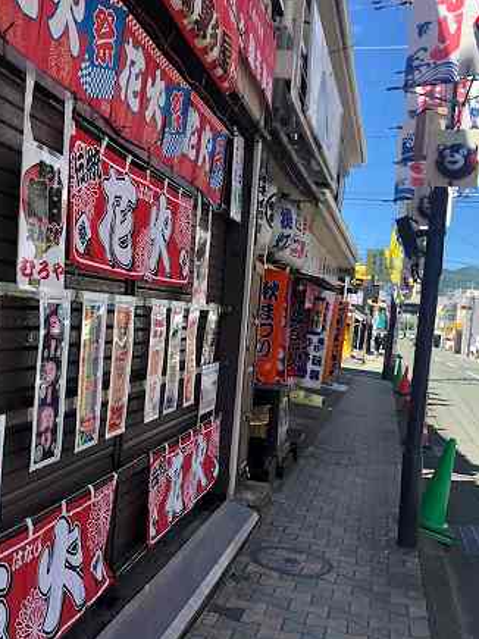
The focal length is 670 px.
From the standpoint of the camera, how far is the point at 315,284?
1313 centimetres

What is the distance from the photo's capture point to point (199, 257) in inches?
220

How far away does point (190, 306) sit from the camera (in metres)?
5.45

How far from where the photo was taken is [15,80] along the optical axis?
291cm

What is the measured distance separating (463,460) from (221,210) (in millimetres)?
7795

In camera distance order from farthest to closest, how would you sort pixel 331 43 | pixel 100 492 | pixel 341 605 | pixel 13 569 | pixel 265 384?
1. pixel 331 43
2. pixel 265 384
3. pixel 341 605
4. pixel 100 492
5. pixel 13 569

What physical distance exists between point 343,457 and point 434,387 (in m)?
17.3

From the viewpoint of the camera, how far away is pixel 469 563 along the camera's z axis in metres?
6.59

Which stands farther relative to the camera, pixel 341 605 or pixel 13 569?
pixel 341 605

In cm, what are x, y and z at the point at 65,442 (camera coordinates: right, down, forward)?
(-93, 66, 353)

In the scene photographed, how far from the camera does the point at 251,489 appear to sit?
7.49m

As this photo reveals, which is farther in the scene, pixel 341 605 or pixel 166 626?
pixel 341 605

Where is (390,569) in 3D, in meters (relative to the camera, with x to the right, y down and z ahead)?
(1.39, 2.30, 6.01)

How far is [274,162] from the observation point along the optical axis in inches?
335

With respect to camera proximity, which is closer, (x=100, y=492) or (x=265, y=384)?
(x=100, y=492)

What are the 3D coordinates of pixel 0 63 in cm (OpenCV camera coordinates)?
(-98, -105, 279)

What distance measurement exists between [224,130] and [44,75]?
307 cm

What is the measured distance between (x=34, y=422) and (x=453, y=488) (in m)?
8.05

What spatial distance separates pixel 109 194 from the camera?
365 centimetres

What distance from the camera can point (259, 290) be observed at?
7657 mm

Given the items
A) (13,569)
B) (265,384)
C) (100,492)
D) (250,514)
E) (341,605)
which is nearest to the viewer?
(13,569)

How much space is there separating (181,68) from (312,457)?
7.28 meters

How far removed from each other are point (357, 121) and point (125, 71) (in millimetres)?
14914
